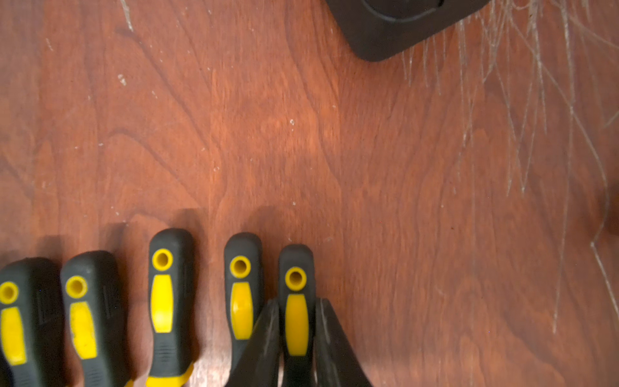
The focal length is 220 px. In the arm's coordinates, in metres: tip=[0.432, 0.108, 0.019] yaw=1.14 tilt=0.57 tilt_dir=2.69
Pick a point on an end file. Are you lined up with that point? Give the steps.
End file: at (296, 321)
Where the gripper would land: (304, 315)
Gap right in the picture ≈ -0.003 m
Gap up in the picture ≈ 0.003 m
Picture right, in the arm's axes = (cos(yaw), sin(yaw)) = (cos(1.14), sin(1.14)) = (0.418, 0.909)
Picture up, in the arm's axes = (-sin(yaw), cos(yaw)) = (-0.909, 0.418)
Move = gap right · picture right + gap up · picture up = -0.003 · (0.418, 0.909) + 0.003 · (-0.909, 0.418) = (-0.004, -0.001) m
New position = tip + move = (0.432, 0.108) + (-0.004, -0.001) = (0.428, 0.107) m
Distance to move = √((-0.004)² + (-0.001)²) = 0.004 m
Lined up (within 0.02 m)? 0.004 < 0.02, so yes
